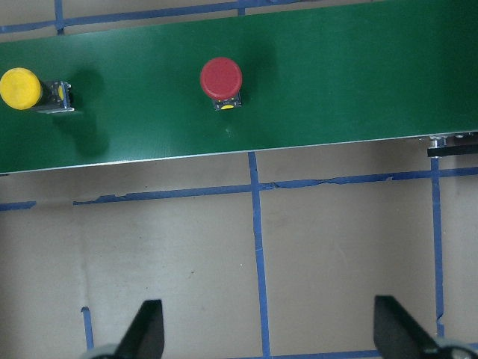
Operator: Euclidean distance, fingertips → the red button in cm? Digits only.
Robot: 22.4
